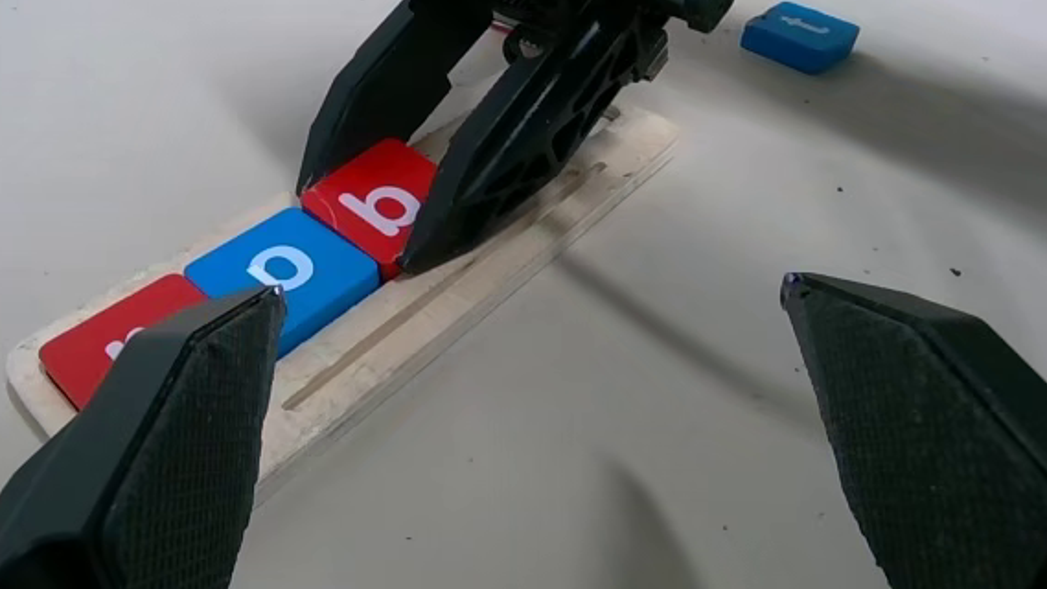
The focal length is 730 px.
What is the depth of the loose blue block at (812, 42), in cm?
25.0
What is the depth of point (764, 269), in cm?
18.1
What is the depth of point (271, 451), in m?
0.135
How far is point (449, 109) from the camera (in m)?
0.224
